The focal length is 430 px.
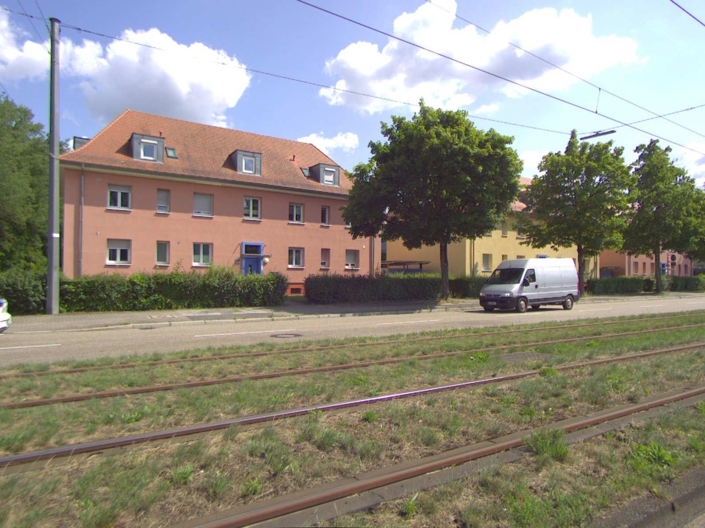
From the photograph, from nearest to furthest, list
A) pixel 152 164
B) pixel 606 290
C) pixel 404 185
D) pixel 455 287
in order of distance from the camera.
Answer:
pixel 404 185, pixel 152 164, pixel 455 287, pixel 606 290

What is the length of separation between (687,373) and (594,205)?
29976mm

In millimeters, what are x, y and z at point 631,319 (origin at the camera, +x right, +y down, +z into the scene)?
(7675, 1487, 12440)

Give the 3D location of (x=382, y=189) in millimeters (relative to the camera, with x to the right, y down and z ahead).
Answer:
(1405, -3439, 20924)

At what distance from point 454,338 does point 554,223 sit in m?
28.3

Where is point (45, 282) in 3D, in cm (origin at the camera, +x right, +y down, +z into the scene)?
(-1135, 66, 1540)

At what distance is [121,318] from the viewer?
13644mm

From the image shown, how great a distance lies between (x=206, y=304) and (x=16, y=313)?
29.9 feet

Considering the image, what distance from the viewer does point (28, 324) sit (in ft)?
32.0

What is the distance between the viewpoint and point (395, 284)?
82.8 ft

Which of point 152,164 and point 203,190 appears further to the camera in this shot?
point 203,190

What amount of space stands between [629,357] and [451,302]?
15.9 m

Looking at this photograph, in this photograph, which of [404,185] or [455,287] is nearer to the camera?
[404,185]

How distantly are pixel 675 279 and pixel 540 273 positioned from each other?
3706 cm

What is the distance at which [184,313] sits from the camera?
15594 mm

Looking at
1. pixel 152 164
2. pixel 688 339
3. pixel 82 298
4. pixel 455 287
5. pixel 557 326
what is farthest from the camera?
pixel 455 287

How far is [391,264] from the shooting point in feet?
115

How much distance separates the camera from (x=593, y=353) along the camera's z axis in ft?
24.2

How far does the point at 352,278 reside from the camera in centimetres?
2335

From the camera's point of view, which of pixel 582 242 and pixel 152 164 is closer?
pixel 152 164

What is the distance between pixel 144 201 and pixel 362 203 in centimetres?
1209

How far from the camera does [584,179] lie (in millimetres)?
30644

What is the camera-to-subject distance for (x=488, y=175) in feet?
79.5
